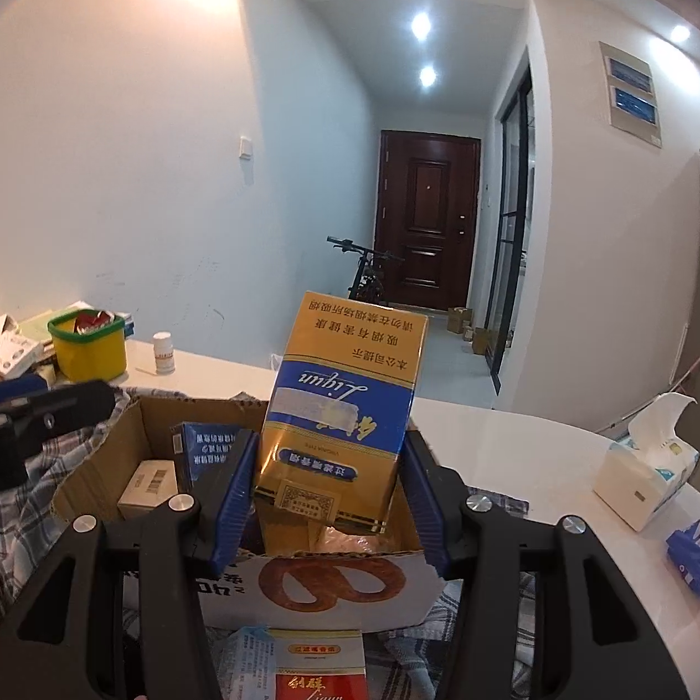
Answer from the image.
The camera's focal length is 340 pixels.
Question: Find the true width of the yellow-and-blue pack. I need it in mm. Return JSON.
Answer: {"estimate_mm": 47}

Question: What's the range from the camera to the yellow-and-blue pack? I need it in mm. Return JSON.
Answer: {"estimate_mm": 109}

